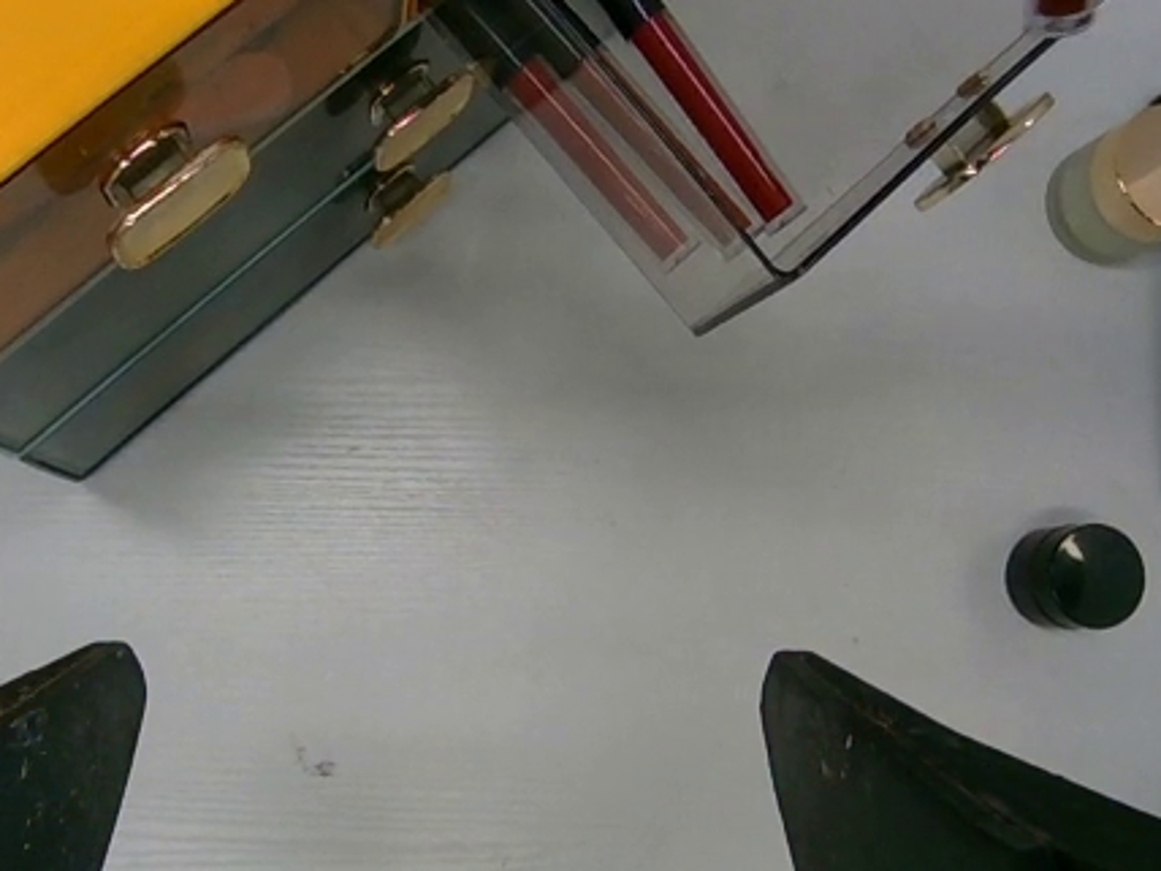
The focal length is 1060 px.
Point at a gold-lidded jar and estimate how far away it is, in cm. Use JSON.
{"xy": [1143, 177], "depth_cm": 44.1}
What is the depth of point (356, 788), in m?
0.43
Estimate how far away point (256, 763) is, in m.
0.43
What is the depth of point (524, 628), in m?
0.44
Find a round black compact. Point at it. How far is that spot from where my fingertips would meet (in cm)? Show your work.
Where the fingertips would meet: pixel (452, 667), depth ≈ 14.9 cm
Round black compact: pixel (1075, 576), depth ≈ 43.9 cm
Ahead = object depth - fingertip depth = 43.9 - 14.9 = 29.0 cm
Right of the fingertips ≈ 24.9 cm
Down from the fingertips ≈ -0.4 cm
Total distance = √(ahead² + right² + down²) = √(29.0² + 24.9² + (-0.4)²) = 38.2 cm
